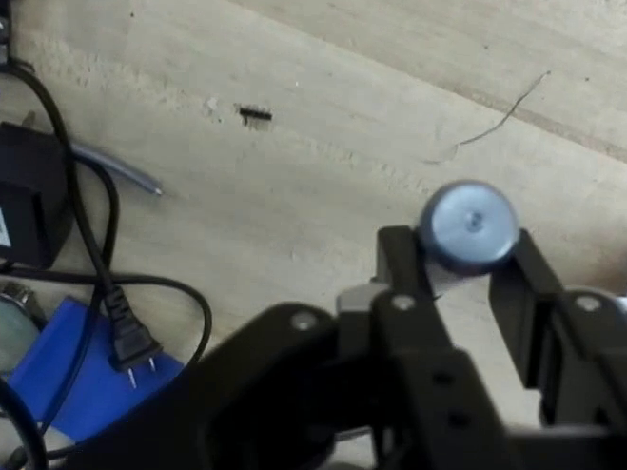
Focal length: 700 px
Prompt: How wide should I open the fingers to get around the marker seen at x=471, y=228? Measure in centimetres.
Response: 2.2 cm.

Prompt: Which one is more in the foreground, the marker seen at x=471, y=228 or the black adapter seen at x=15, y=191?
Response: The marker.

